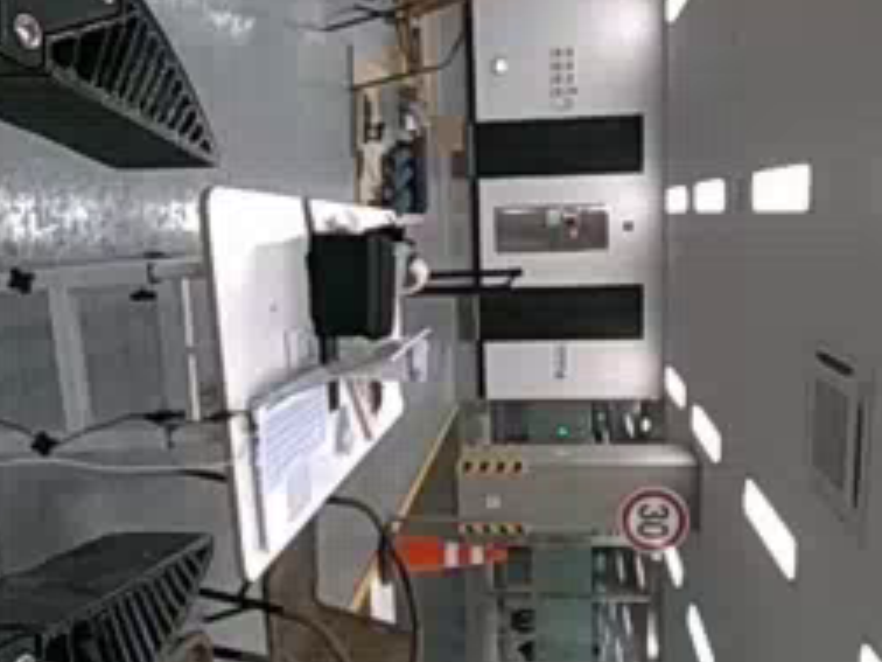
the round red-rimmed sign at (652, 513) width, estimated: 44 centimeters
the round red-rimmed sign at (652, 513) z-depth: 495 centimeters
